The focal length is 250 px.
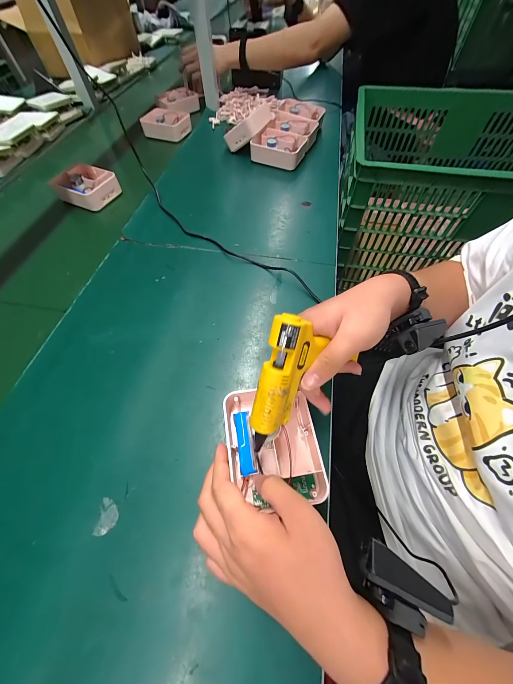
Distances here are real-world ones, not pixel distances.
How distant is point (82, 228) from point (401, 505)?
0.841 metres

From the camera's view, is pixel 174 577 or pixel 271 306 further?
pixel 271 306

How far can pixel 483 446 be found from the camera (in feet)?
0.871

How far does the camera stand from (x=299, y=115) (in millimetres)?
723

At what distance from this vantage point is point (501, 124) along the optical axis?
743 mm

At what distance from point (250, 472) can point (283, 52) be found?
1123 millimetres

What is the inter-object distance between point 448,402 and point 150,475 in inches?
15.59

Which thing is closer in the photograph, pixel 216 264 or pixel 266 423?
pixel 266 423

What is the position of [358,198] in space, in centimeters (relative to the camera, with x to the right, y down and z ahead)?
(23.8, -33.5, 59.0)

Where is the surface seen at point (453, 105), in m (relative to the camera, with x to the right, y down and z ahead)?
(0.574, -0.688, 0.735)

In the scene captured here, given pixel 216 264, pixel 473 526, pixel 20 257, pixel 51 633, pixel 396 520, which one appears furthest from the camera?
pixel 20 257

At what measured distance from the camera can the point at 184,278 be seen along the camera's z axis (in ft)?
1.500

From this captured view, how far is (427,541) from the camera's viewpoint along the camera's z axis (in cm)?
33.5

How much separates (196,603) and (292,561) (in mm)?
121

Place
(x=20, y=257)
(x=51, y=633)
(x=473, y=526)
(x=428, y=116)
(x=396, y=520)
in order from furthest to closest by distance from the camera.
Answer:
(x=428, y=116)
(x=20, y=257)
(x=396, y=520)
(x=473, y=526)
(x=51, y=633)

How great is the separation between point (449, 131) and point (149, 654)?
50.59 inches

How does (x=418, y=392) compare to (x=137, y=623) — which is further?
(x=418, y=392)

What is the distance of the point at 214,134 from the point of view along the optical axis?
29.17 inches

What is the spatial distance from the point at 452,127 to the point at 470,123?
0.140ft

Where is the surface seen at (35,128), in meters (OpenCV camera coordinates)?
(-0.650, -0.629, 0.742)

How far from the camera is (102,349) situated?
38.4cm

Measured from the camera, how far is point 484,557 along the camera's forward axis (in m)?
0.286

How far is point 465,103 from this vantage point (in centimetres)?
72.7
